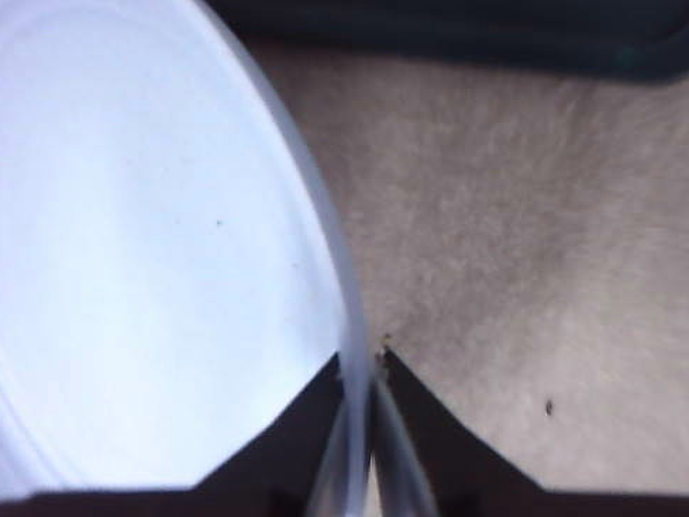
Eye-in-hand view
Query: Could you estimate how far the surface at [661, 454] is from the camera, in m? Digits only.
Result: 0.215
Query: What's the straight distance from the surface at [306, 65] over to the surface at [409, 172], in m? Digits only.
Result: 0.058
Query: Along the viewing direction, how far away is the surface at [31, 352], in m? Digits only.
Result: 0.204
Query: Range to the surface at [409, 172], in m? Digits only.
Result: 0.235
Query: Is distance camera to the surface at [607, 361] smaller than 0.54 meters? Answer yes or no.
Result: Yes.
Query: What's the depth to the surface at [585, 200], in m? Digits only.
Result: 0.217
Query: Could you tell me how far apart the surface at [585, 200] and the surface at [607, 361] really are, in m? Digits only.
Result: 0.056
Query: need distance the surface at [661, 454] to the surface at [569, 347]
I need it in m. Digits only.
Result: 0.046
